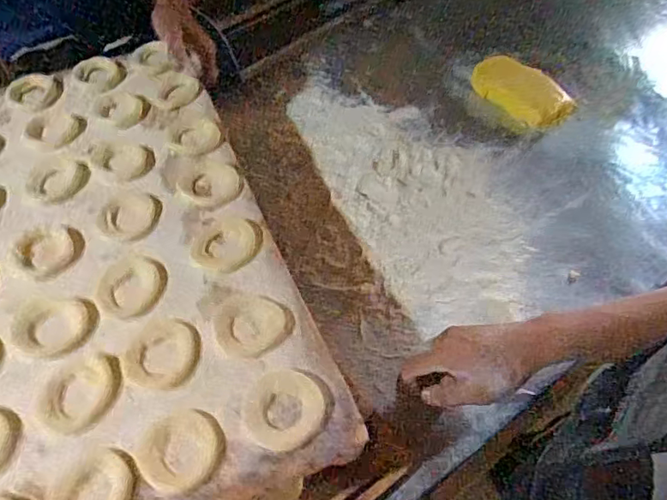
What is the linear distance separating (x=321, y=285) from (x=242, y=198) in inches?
5.75

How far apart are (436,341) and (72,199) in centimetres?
41.7

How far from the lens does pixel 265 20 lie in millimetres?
836

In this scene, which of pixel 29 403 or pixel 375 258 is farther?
pixel 375 258

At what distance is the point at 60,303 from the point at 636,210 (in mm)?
676

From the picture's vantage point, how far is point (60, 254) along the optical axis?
0.529 metres

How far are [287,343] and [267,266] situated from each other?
0.088 meters

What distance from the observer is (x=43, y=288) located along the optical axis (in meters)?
0.511

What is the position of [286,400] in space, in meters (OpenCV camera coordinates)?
(-0.040, 0.127, 0.449)

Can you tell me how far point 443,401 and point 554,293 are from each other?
209 mm

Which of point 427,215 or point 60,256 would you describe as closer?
point 60,256

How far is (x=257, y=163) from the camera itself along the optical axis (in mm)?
753

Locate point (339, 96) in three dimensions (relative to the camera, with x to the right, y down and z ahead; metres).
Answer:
(0.010, -0.240, 0.827)

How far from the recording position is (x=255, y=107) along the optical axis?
81.2 cm

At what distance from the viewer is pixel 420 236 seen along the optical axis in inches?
26.51

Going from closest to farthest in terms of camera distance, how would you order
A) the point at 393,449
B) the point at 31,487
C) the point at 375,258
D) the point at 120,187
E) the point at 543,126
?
the point at 31,487
the point at 393,449
the point at 120,187
the point at 375,258
the point at 543,126

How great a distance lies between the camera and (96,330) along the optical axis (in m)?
0.487

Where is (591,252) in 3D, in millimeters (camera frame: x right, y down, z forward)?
(316, 3, 646)

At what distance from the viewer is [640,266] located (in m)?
0.625

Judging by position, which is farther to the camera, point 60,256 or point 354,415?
point 60,256

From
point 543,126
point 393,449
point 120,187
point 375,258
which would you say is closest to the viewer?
point 393,449

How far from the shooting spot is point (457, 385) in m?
0.500

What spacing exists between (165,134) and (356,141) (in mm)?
264
